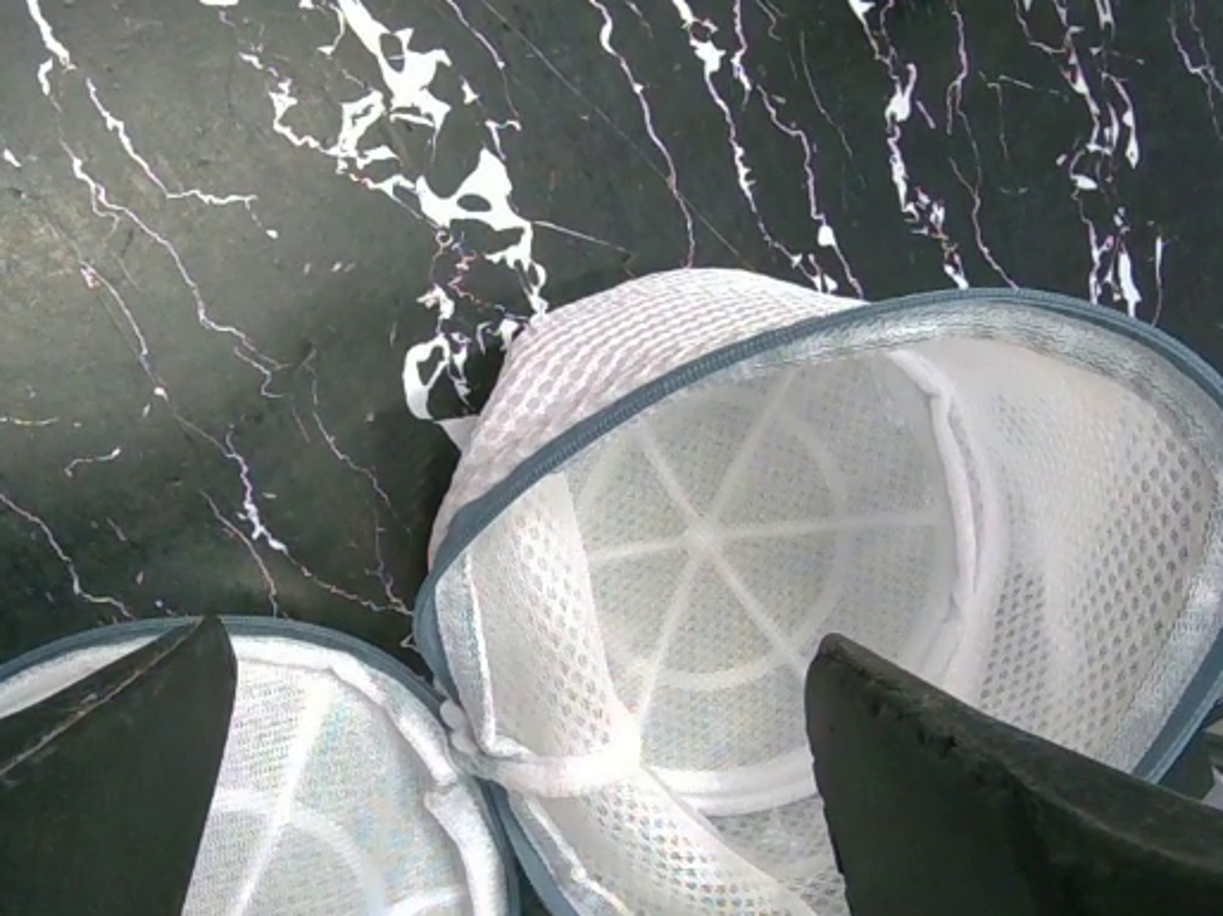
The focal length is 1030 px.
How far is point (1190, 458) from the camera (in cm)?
18.9
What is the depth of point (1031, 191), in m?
0.38
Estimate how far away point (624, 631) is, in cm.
30.9
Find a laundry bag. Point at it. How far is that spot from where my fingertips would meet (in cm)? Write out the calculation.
Where the fingertips would meet: at (512, 649), depth ~ 14.9 cm
Laundry bag: at (948, 474), depth ~ 30.1 cm
Ahead = object depth - fingertip depth = 30.1 - 14.9 = 15.2 cm
Right of the fingertips ~ 12.6 cm
Down from the fingertips ~ -3.2 cm
Distance = sqrt(ahead**2 + right**2 + down**2) = sqrt(15.2**2 + 12.6**2 + (-3.2)**2) = 20.0 cm
